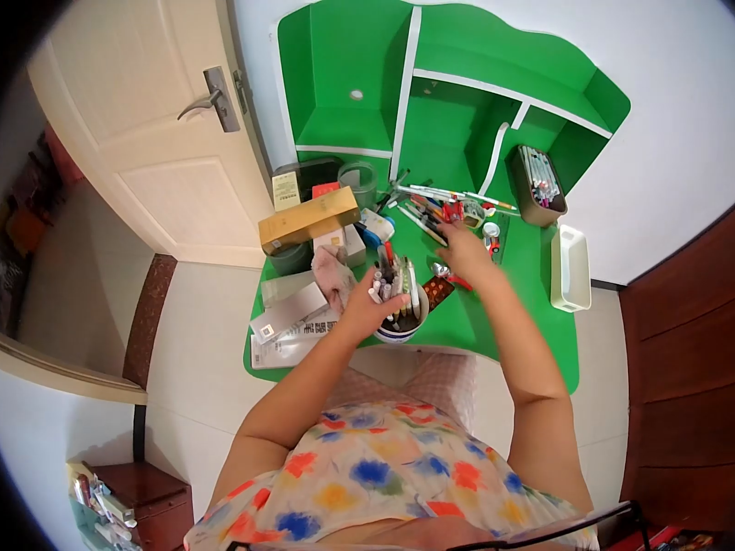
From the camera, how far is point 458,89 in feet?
2.205

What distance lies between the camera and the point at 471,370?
65.0 centimetres

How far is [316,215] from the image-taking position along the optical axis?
0.455 m

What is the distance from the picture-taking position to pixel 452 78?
38.1 cm

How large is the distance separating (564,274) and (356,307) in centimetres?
51.8

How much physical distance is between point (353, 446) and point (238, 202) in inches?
34.23

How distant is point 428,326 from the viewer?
1.748 ft

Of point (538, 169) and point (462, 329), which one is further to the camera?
point (538, 169)

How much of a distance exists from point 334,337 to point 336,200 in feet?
0.724

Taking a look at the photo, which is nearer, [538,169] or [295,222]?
[295,222]

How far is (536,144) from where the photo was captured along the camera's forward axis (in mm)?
646

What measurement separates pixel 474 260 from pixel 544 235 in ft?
1.183

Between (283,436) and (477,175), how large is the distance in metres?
0.706

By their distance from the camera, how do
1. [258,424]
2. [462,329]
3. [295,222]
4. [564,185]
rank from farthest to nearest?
[564,185], [462,329], [295,222], [258,424]

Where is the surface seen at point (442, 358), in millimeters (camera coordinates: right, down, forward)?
(191, 213, 686)

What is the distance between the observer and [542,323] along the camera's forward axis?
0.505 m

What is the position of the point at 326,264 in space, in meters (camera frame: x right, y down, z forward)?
(-0.068, -0.018, 0.467)

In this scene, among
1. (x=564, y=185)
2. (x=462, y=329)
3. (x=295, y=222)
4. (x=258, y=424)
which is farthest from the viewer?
(x=564, y=185)

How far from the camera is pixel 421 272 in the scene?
1.870ft

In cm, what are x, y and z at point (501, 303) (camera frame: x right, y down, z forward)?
(18.7, 3.9, 36.3)

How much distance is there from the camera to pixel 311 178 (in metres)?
0.905

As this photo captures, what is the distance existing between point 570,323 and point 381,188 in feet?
1.811

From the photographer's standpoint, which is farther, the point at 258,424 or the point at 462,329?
the point at 462,329
